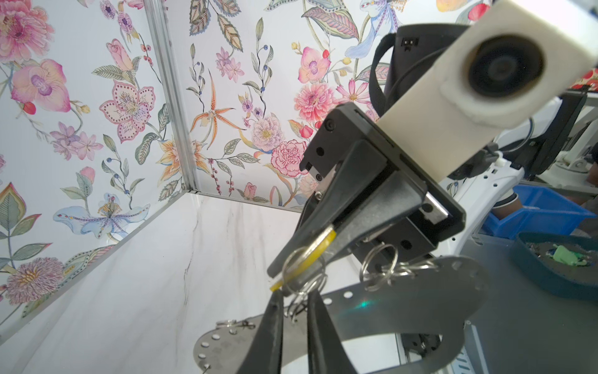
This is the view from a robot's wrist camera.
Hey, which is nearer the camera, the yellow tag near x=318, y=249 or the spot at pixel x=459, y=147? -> The yellow tag near x=318, y=249.
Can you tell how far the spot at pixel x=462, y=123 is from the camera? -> 9.6 cm.
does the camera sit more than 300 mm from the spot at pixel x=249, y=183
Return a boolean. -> True
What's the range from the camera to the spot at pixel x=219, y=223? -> 66.9 cm.
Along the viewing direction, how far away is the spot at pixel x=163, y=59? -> 66.2 cm.
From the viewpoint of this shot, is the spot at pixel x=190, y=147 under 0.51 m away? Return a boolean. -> False
